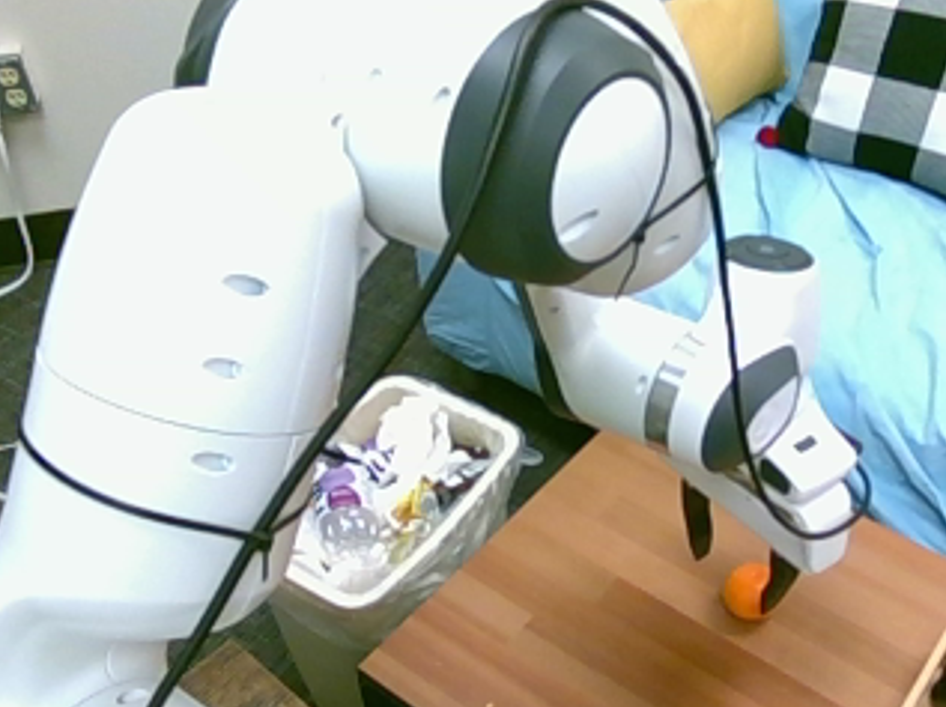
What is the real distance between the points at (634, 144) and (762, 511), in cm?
56.3
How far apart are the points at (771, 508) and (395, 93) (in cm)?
58.4
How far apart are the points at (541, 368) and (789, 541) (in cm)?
25.4
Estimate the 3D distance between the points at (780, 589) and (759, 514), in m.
0.087
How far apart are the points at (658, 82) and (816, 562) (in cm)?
55.4
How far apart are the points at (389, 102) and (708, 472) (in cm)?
60.9
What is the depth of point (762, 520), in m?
0.964
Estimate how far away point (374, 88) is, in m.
0.449
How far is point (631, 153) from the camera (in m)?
0.439
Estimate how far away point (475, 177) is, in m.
0.431
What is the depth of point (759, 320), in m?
0.815
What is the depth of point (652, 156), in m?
0.449
